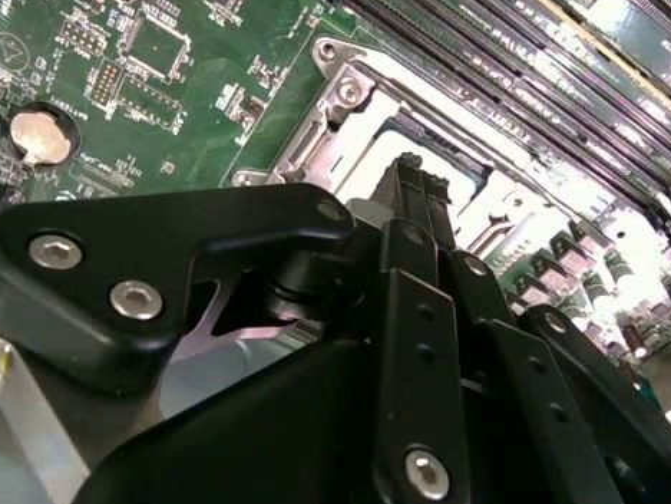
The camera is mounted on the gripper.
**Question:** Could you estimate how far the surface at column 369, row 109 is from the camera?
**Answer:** 17.8cm

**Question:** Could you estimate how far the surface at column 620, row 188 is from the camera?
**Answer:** 19.1cm

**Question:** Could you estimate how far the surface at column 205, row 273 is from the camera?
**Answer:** 9.1cm

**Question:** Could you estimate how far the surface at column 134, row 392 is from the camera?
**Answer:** 7.4cm

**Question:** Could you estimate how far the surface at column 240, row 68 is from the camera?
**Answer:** 18.1cm

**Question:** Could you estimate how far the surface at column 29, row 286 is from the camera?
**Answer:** 6.9cm

